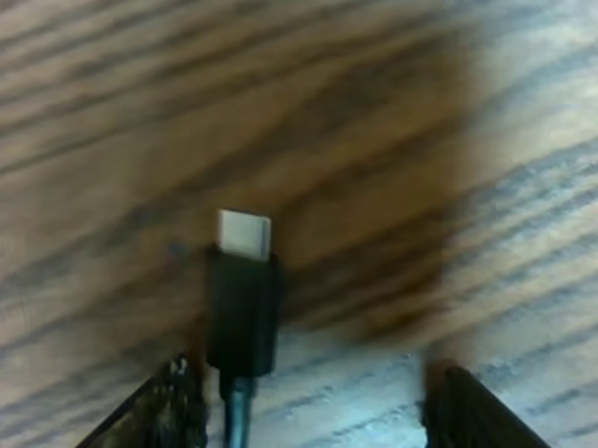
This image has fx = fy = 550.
the spot at x=578, y=196 / the spot at x=454, y=21 distance (cm)	3.4
distance camera to the spot at x=454, y=21 (cm)	8.0
distance camera to the spot at x=174, y=200 (cm)	9.1
the spot at x=174, y=200 ↔ the spot at x=208, y=184 distance (cm)	0.6
the spot at x=208, y=184 depth from viewpoint (cm)	9.0
camera depth of the spot at x=464, y=399 (cm)	8.0
